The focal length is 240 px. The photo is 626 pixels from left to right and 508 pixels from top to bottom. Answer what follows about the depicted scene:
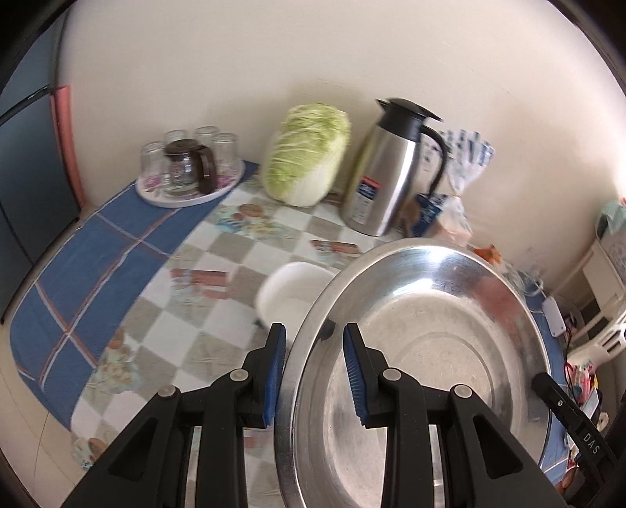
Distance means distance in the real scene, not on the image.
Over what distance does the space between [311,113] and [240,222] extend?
238mm

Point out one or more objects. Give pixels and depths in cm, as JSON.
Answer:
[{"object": "table", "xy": [219, 313], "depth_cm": 30.8}]

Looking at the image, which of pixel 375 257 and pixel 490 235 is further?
pixel 490 235

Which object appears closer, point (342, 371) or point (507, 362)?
point (342, 371)

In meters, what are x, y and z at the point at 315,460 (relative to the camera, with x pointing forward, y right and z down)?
(0.090, 0.002, 0.095)

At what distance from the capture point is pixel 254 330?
0.995 ft

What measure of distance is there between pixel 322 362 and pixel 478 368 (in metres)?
0.133

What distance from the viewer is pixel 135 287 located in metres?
0.297

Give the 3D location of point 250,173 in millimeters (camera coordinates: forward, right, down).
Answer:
(550, -153, -237)

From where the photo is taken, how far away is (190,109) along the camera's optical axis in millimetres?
501

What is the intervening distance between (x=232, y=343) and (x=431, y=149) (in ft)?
1.512

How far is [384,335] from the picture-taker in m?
0.142

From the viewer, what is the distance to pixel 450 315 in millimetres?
162

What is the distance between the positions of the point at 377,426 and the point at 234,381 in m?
0.052

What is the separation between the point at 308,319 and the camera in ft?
0.347

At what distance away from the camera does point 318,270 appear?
0.312 metres

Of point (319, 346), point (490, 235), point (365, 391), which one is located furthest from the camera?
point (490, 235)

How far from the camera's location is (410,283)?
157 millimetres
